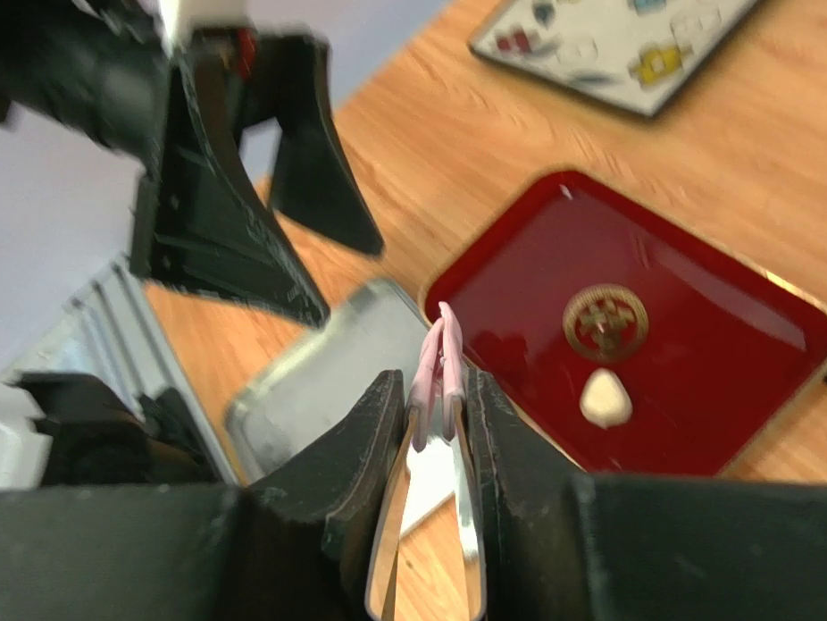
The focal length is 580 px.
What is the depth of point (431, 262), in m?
0.479
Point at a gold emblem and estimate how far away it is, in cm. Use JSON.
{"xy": [603, 320], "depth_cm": 39.5}
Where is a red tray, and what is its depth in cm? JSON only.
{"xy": [726, 340], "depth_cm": 35.8}
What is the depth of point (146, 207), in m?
0.232
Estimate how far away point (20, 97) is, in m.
0.258
